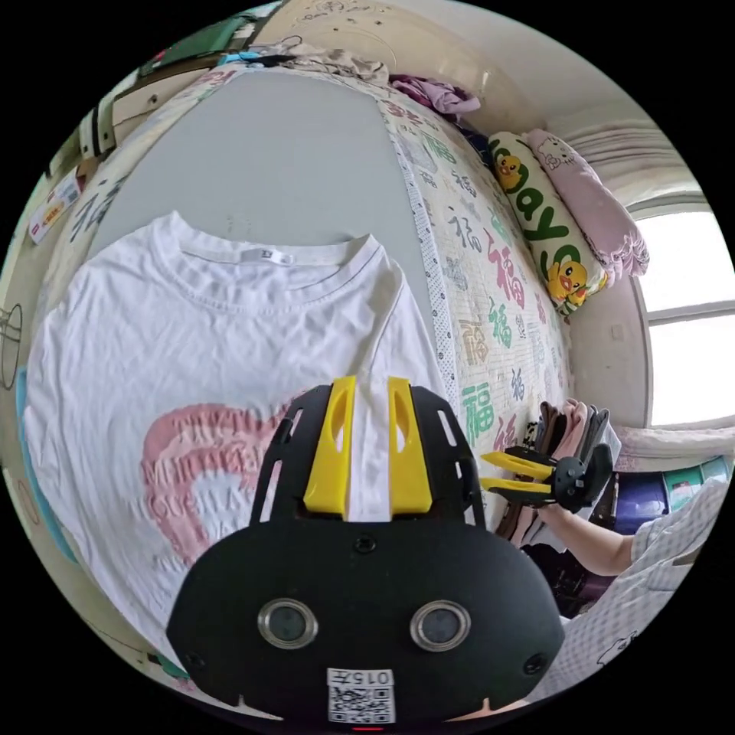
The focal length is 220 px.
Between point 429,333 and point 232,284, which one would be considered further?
point 429,333

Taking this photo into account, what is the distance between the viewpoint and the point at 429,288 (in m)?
0.312

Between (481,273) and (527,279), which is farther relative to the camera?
(527,279)

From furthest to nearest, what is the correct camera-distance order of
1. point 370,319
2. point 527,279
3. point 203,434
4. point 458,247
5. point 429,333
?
point 527,279 → point 458,247 → point 429,333 → point 370,319 → point 203,434

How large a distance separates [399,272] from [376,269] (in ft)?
0.107

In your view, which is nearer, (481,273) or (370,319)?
(370,319)

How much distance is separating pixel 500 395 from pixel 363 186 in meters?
0.470

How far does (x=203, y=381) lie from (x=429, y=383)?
259 millimetres

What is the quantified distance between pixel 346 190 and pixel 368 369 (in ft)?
0.884

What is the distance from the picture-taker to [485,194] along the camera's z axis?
56.7 cm

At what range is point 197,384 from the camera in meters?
0.150

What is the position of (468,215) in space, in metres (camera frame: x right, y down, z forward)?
(0.262, -0.426, 0.447)

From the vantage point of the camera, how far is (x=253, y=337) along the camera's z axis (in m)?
0.179

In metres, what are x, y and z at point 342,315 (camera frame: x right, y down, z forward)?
(-0.031, -0.063, 0.226)

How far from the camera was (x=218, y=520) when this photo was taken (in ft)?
0.466

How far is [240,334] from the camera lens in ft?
0.568

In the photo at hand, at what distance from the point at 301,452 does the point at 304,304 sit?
0.554 feet

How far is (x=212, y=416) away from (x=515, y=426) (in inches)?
22.52

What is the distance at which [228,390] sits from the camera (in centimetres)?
16.5

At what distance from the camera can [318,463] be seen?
73 mm

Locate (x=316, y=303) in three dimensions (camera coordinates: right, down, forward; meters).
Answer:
(-0.057, -0.074, 0.212)

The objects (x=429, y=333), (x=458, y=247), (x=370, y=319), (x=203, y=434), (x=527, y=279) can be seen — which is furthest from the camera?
(x=527, y=279)

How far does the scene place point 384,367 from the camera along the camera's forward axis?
249 millimetres
